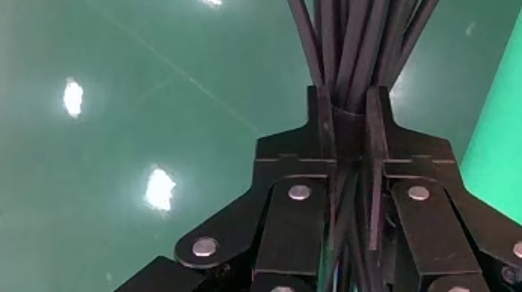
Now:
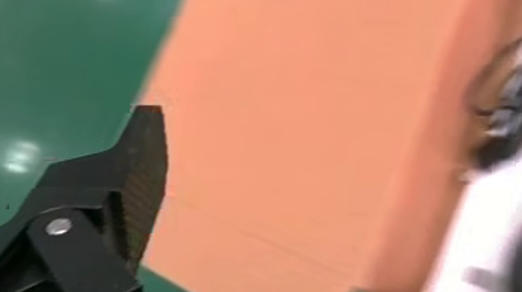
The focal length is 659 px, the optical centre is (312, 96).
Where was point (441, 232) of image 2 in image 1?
out of view
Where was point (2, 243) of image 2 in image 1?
on the gripper
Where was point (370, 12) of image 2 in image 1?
out of view
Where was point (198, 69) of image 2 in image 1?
out of view
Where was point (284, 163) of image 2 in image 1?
out of view
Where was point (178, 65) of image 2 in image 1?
out of view
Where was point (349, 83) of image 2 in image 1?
out of view
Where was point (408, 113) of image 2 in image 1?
out of view
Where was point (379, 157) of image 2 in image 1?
out of view
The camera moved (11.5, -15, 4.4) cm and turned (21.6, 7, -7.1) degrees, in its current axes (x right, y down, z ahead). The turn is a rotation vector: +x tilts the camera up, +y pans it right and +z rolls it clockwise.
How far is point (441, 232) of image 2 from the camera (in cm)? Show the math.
Match in image 1: out of view, so can't triangulate
Depth by eye ≈ 37.3 cm
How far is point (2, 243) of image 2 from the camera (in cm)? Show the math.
Match in image 1: it moves with the camera, so can't triangulate
Depth by eye ≈ 10.9 cm
